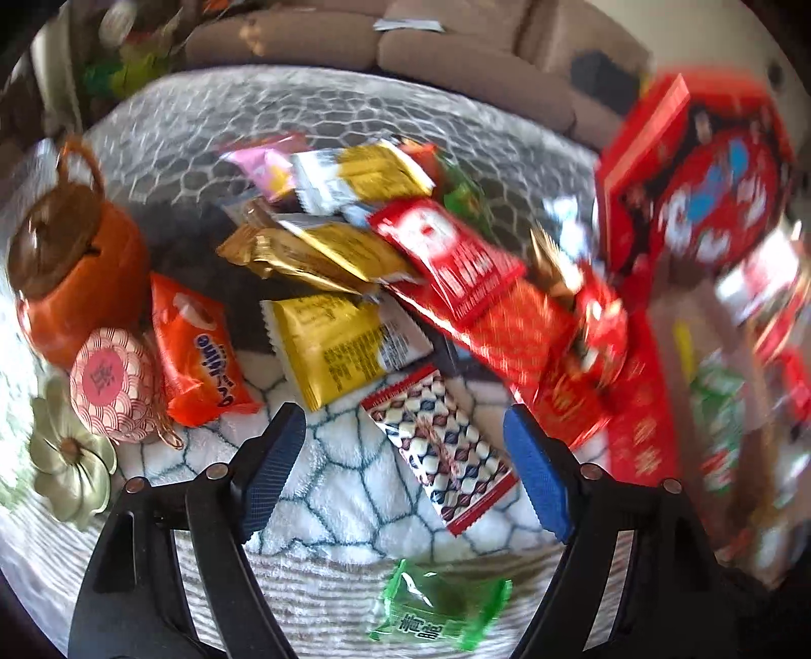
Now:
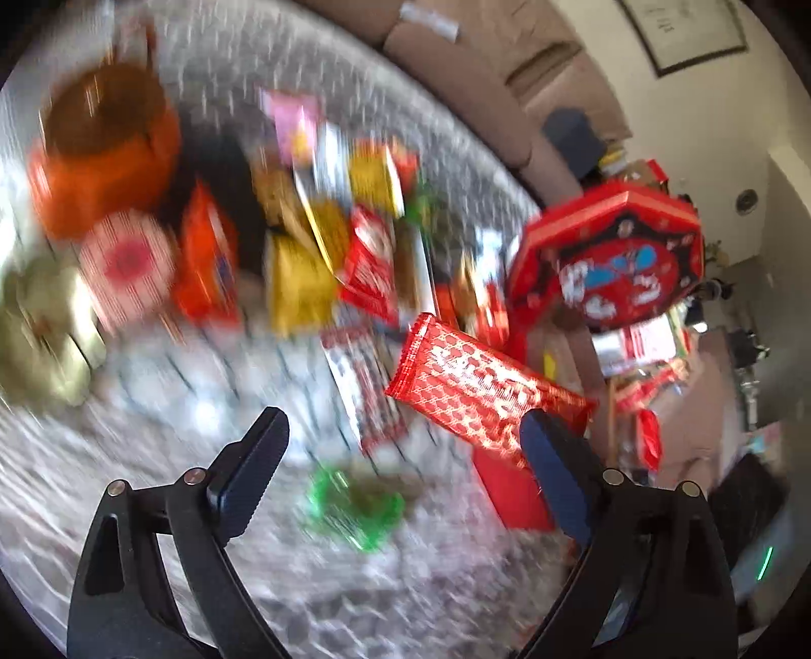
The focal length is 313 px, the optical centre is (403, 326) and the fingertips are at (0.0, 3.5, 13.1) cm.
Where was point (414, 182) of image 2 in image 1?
[436, 168]
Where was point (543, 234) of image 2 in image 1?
[619, 173]
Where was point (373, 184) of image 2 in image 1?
[383, 182]
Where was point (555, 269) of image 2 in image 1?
[648, 214]
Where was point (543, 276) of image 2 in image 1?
[638, 228]
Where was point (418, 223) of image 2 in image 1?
[466, 213]
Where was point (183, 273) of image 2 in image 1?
[164, 374]
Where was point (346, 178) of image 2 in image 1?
[347, 190]
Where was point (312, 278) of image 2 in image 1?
[332, 326]
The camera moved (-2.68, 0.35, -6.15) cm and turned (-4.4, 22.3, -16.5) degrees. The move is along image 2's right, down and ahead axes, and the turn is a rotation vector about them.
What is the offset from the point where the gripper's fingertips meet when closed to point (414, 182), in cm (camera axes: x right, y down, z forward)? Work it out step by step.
Same point in image 1: (436, 168)
Lens distortion: too large to triangulate
Depth by eye ≈ 24.5 cm
Right of the camera ≈ 1.0 cm
Down from the camera ≈ -12.2 cm
From the fingertips = (right, down, depth) − fingertips = (1.0, -12.2, 24.5) − (0.0, 3.5, 13.1) = (1.0, -15.7, 11.4) cm
Would closing now pinch that exact spot? no
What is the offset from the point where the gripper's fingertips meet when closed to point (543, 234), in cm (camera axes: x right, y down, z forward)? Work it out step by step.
Same point in image 1: (619, 173)
Lens distortion: too large to triangulate
Depth by eye ≈ 26.5 cm
Right of the camera ≈ 13.2 cm
Down from the camera ≈ -8.7 cm
From the fingertips = (right, down, depth) − fingertips = (13.2, -8.7, 26.5) − (0.0, 3.5, 13.1) = (13.2, -12.2, 13.4) cm
Would closing now pinch that exact spot? no
